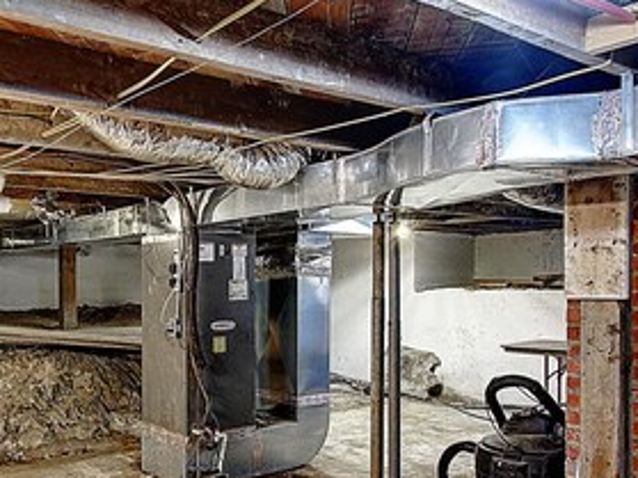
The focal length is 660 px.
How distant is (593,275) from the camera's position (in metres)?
2.95

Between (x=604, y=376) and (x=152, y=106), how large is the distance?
2.14m

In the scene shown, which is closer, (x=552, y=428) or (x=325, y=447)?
(x=552, y=428)

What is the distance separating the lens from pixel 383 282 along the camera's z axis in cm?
364

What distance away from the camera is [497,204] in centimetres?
449

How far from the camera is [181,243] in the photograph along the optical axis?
425cm

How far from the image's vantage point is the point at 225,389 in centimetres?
435

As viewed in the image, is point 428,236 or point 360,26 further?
point 428,236

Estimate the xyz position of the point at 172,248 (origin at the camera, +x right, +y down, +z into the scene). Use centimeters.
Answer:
(-100, 7, 436)

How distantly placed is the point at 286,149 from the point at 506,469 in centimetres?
201

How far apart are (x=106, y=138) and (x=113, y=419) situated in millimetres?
3502

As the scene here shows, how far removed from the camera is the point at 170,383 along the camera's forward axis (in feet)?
14.0

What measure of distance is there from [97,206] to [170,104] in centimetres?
288

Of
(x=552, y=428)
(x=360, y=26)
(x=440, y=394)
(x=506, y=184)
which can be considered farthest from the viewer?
(x=440, y=394)

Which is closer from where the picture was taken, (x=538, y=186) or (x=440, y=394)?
(x=538, y=186)

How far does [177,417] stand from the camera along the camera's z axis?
4.17 meters

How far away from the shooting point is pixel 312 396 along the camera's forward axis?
15.7 ft

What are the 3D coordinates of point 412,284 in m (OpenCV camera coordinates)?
(1.02, 0.55, 7.84)

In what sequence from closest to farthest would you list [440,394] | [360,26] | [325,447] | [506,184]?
[360,26] < [506,184] < [325,447] < [440,394]

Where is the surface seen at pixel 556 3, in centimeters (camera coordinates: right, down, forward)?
(64, -64, 202)

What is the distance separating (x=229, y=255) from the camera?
4458mm

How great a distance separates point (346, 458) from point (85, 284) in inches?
212

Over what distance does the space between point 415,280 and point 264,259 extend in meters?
3.11
